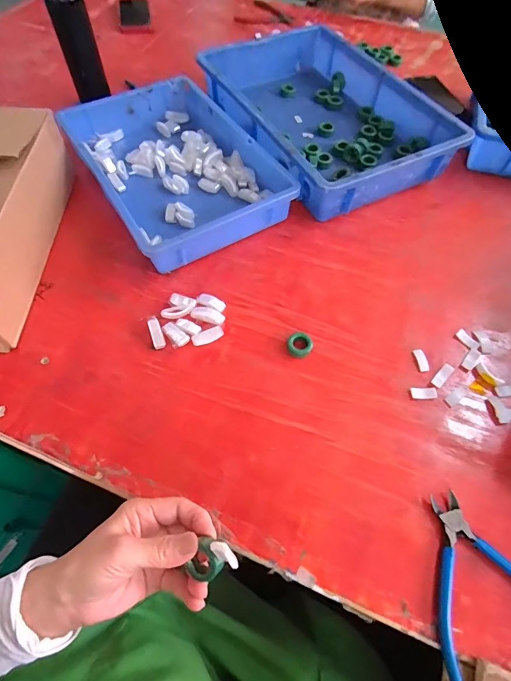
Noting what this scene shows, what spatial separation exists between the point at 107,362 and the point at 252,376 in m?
0.18

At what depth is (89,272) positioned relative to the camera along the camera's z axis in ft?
1.75

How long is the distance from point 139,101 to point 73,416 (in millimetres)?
558

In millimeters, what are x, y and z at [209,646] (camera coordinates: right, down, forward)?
(-51, 339, 419)

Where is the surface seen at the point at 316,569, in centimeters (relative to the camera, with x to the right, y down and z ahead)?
(5.8, 21.8, 35.9)

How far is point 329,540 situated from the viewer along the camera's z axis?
37.1 centimetres

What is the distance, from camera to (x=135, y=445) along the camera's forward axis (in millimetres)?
409

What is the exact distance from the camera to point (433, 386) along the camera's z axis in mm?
452

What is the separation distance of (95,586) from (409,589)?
10.79 inches

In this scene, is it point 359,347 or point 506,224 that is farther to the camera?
point 506,224

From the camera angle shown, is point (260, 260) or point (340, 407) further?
point (260, 260)

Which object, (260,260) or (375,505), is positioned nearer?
(375,505)

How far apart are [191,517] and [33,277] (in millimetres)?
384

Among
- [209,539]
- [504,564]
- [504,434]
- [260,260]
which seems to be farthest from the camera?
[260,260]

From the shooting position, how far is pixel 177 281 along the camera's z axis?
52.3 cm

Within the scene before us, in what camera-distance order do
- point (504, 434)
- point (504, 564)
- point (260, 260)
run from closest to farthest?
point (504, 564)
point (504, 434)
point (260, 260)

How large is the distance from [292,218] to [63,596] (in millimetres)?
527

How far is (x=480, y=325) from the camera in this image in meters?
0.50

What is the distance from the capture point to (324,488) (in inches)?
15.53

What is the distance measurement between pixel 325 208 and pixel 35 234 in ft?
1.34

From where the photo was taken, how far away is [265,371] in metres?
0.46

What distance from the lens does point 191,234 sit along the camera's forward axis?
489 millimetres

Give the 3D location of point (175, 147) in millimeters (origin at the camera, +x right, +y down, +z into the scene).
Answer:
(-136, -331, 648)
